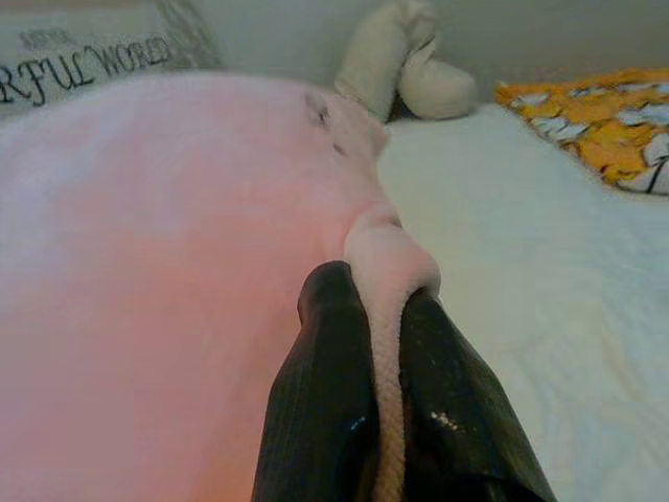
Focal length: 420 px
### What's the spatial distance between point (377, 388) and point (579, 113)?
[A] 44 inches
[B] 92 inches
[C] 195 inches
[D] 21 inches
A

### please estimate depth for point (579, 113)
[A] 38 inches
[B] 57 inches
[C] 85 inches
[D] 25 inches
A

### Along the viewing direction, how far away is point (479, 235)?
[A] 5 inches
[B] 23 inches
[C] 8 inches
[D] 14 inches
B

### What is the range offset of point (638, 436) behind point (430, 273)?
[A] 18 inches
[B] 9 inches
B

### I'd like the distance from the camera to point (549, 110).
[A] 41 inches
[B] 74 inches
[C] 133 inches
A

